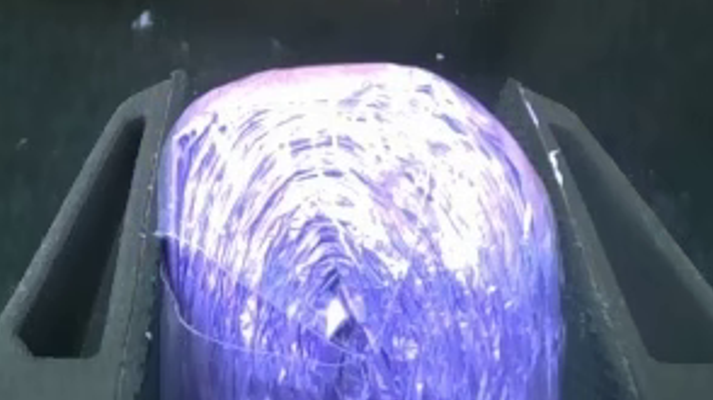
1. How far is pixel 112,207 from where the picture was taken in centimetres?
9.6
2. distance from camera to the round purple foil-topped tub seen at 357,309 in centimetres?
8.9
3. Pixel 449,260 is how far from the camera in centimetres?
9.0
